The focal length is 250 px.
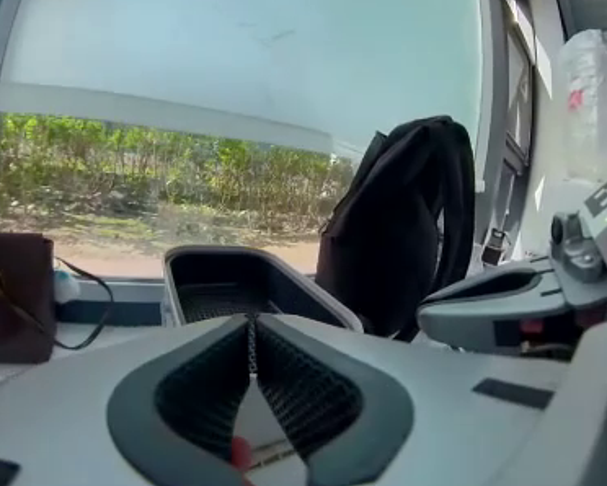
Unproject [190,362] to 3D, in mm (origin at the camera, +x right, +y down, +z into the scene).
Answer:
(-33, 39, 70)

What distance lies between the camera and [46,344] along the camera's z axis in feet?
0.741

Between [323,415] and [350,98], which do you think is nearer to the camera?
[323,415]

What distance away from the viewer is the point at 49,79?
201mm

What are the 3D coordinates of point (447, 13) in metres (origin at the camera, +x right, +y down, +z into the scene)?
(0.631, -0.842, 0.682)

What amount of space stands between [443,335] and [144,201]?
4.892 ft

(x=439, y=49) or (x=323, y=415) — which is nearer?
(x=323, y=415)

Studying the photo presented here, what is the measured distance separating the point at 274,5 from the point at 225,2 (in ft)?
0.353

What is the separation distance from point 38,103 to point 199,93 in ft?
0.930

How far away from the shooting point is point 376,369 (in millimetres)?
71

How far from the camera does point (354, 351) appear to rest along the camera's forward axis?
81 millimetres

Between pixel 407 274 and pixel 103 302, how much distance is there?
1.911ft

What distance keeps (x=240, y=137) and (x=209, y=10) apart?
25.5 cm

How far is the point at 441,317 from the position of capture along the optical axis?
0.166m

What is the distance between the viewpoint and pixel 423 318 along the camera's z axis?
181 millimetres

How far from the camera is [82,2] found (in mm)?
174

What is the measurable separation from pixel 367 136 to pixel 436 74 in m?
0.439

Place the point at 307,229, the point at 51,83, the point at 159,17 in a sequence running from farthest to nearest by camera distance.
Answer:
the point at 307,229, the point at 159,17, the point at 51,83

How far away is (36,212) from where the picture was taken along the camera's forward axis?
85.2 cm

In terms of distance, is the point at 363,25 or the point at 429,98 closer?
the point at 363,25

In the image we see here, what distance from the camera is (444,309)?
0.557 feet

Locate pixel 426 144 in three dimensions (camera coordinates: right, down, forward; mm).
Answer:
(219, -161, 399)

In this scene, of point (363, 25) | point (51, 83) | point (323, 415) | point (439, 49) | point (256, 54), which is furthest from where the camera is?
point (439, 49)
